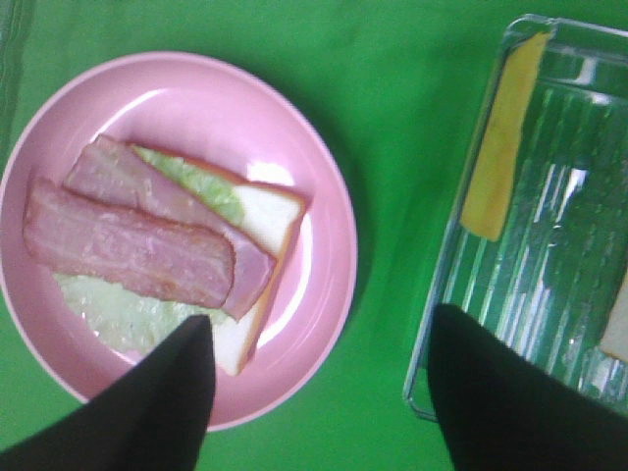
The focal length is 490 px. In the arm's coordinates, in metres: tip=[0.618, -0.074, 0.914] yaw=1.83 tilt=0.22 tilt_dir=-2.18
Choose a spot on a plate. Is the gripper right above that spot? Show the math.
Plate: pixel (188, 103)
Spot straight below the gripper: (346, 225)
Offset right in the image: about -0.095 m
Offset up in the image: about 0.063 m
Image right, in the arm's axes = (cos(yaw), sin(yaw)) = (cos(1.83), sin(1.83)) = (-0.256, 0.967)
Image up, in the arm's axes = (-sin(yaw), cos(yaw)) = (-0.967, -0.256)
Move = offset right * image right + offset up * image up = -0.095 * (-0.256, 0.967) + 0.063 * (-0.967, -0.256) = (-0.037, -0.108) m
Goal = tip + move = (0.618, -0.074) + (-0.037, -0.108) = (0.581, -0.182) m
Length of the move = sqrt((-0.037)^2 + (-0.108)^2) = 0.114 m
Lined up (within 0.02 m)? 0.114 >= 0.02, so no
